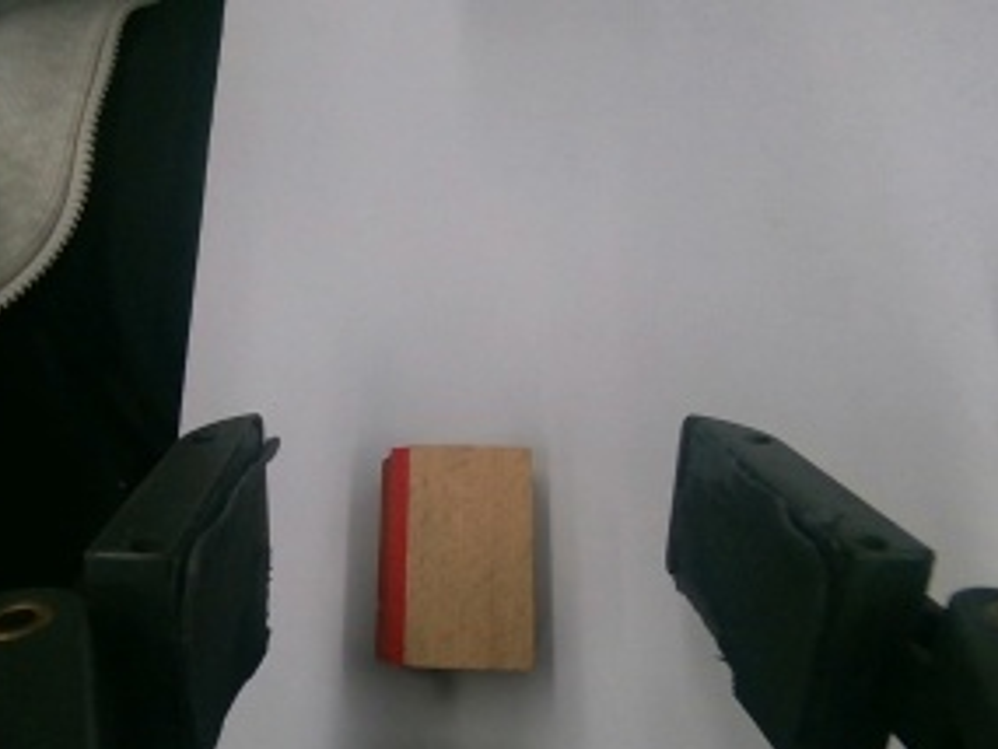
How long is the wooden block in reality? Roughly 0.035 m.
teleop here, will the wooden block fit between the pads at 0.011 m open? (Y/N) N.
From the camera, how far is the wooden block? Roughly 0.122 m.
